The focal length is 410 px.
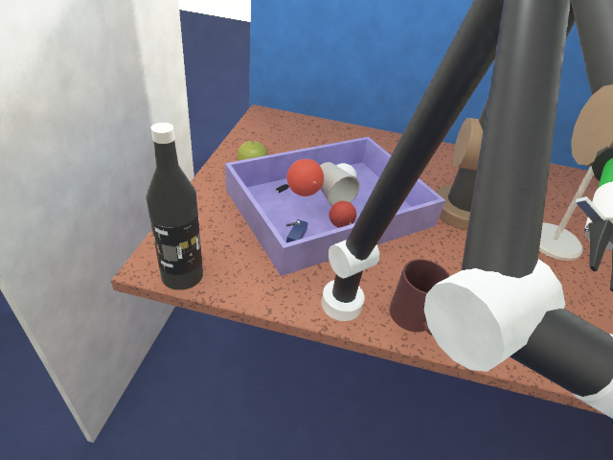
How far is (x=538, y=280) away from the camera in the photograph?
0.25m

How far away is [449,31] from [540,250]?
614mm

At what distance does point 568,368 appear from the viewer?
0.24 meters

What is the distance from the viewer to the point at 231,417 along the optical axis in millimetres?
1410

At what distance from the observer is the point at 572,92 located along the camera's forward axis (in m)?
1.12

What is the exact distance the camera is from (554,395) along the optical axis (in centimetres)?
67.6

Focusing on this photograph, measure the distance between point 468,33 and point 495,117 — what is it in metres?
0.14

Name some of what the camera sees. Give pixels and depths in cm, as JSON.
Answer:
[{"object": "block", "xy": [297, 232], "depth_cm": 86.3}, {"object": "cup", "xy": [342, 187], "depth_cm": 96.6}, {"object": "bottle", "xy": [173, 215], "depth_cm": 63.5}, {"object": "mug", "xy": [412, 298], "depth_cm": 68.4}]

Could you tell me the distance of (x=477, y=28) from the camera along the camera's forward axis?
36.3cm

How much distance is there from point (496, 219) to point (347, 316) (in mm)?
493

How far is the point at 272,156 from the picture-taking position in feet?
3.21

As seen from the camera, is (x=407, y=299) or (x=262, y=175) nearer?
(x=407, y=299)

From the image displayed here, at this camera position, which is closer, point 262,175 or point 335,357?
point 262,175

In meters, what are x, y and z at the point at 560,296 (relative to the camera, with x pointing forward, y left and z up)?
(0.251, -0.154, -0.040)

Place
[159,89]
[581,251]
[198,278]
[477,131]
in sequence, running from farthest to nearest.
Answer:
[159,89] → [581,251] → [477,131] → [198,278]

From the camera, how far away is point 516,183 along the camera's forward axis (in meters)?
0.26

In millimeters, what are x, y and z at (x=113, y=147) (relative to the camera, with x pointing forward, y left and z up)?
(1067, 497, 213)

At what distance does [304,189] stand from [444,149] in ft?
1.94
